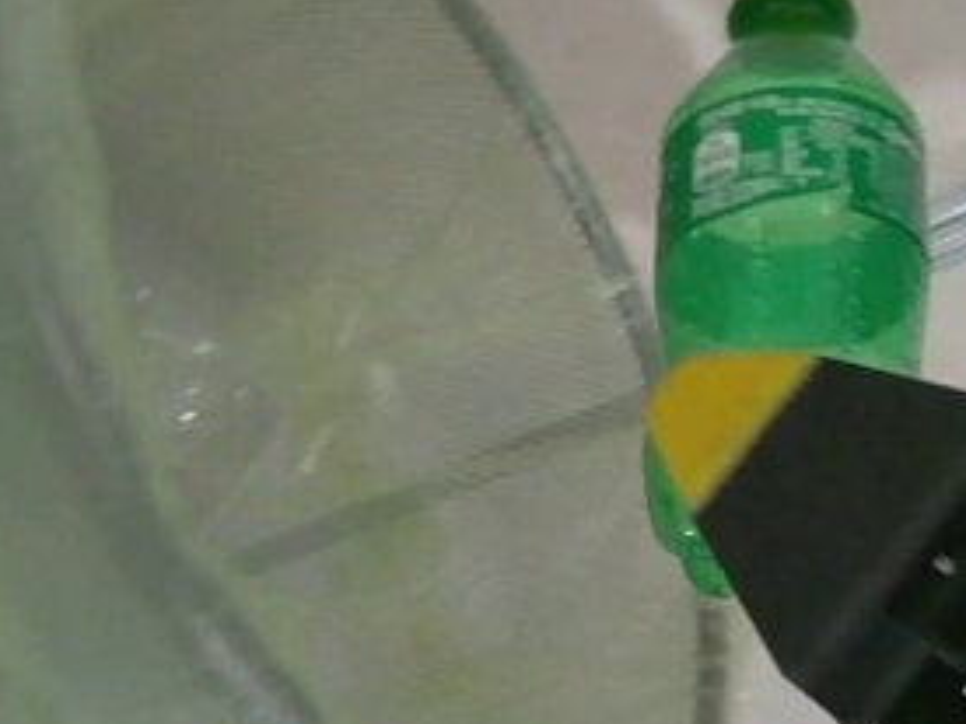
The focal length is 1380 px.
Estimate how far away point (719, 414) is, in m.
0.245
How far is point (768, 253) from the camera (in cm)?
28.6
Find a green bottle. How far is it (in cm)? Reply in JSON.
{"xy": [792, 250], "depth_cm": 28.5}
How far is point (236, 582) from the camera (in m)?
0.201
